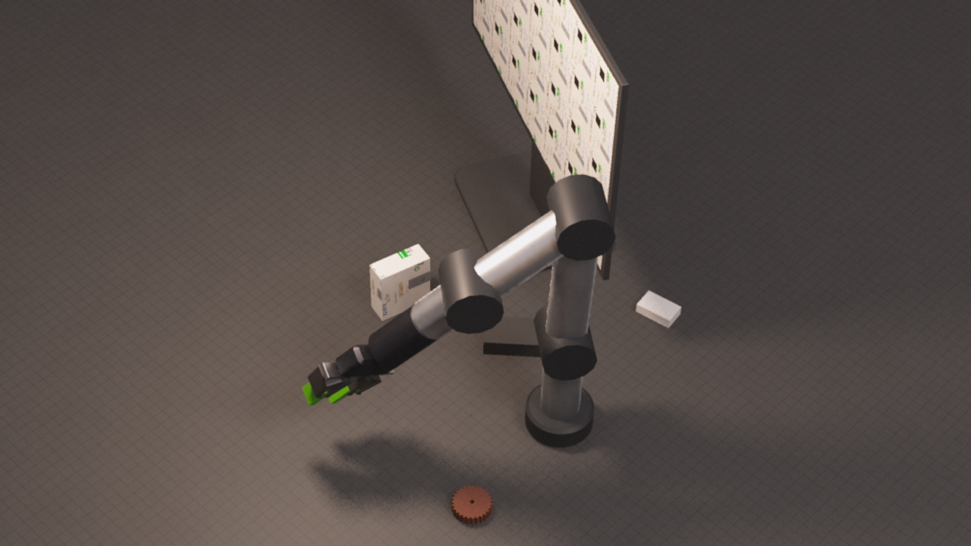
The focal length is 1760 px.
From the viewpoint of this photo, the block near (658,309) is 2.3 metres away.
Comparing the monitor near (554,111) with pixel (159,110), the object at greater depth is pixel (159,110).
Measured from the camera, the gear near (472,505) is 2.1 metres away.
The segment joining the monitor near (554,111) and the gear near (472,505) has a length of 0.5 metres.
Along the camera's viewing axis, the box near (399,281) is 2.3 metres out.
From where the picture was taken, pixel (634,76) is about 2.6 metres away.
Pixel (730,202) lies at roughly 2.5 metres from the camera.
Pixel (466,192) has a depth from the camera of 2.5 metres.
